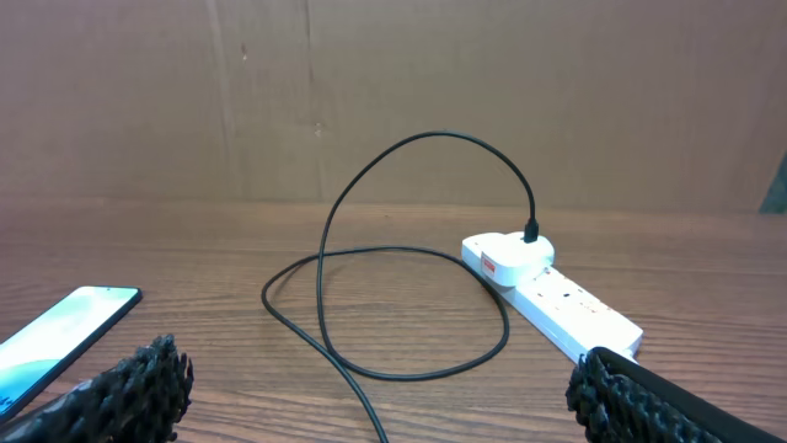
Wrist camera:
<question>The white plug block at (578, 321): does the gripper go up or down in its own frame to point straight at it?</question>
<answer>Shift down.</answer>
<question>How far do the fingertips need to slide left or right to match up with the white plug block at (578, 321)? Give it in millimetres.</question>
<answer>It comes to 159 millimetres to the right.</answer>
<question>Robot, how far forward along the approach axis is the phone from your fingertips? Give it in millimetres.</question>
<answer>Estimated 190 millimetres.</answer>
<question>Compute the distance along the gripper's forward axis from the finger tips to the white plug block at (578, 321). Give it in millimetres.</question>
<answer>Roughly 201 millimetres.</answer>
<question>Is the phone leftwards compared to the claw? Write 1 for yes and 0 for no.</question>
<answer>1</answer>
